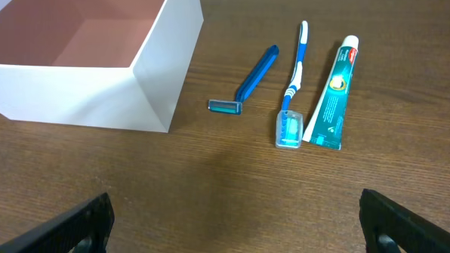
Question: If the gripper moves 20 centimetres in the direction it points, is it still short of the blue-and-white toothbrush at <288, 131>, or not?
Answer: Nope.

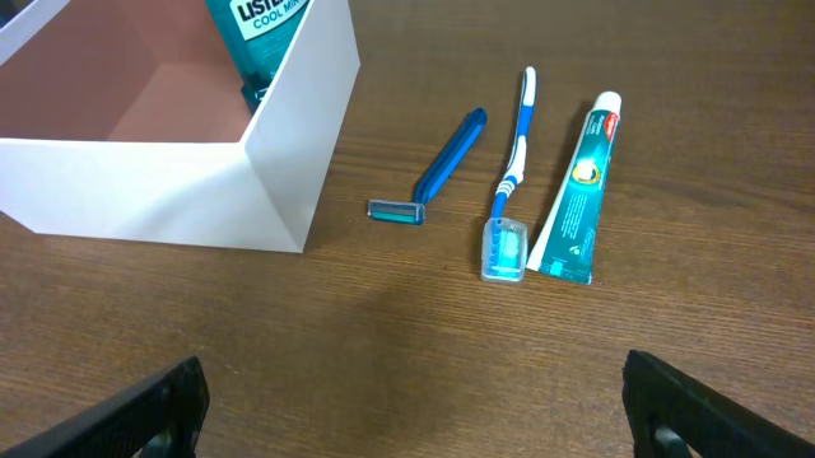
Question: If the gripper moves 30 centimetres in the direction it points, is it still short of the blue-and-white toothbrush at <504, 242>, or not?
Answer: Nope.

